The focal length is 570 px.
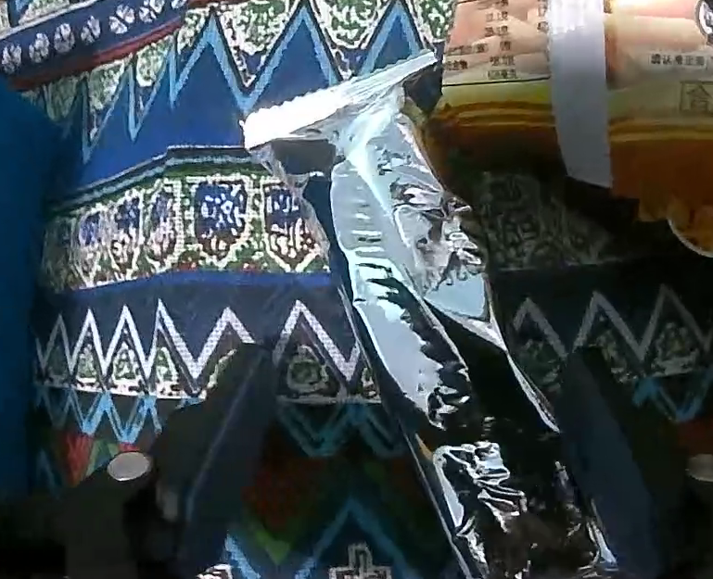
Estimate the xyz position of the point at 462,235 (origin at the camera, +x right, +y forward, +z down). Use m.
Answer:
(0.020, 0.104, -0.010)

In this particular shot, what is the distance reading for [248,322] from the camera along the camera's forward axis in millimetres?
131

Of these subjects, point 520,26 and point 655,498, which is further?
point 520,26

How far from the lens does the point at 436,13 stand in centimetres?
13.8

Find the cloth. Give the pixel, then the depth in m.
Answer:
[197, 220], 0.136 m

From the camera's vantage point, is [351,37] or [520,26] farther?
[351,37]

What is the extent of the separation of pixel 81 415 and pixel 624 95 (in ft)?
0.513

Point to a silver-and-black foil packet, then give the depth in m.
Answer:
[445, 351], 0.101 m

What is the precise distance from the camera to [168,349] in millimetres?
133

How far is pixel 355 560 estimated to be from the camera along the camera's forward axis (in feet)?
0.404

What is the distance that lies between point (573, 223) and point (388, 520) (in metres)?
0.083

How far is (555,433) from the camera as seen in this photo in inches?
3.95

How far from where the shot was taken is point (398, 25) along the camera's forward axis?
13.8cm

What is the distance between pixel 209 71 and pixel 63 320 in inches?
3.42

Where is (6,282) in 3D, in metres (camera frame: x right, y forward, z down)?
(-0.107, 0.151, 0.002)

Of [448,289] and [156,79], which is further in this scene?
[156,79]

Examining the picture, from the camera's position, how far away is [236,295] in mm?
132

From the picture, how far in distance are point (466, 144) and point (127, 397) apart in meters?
0.105

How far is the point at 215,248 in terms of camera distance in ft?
0.440
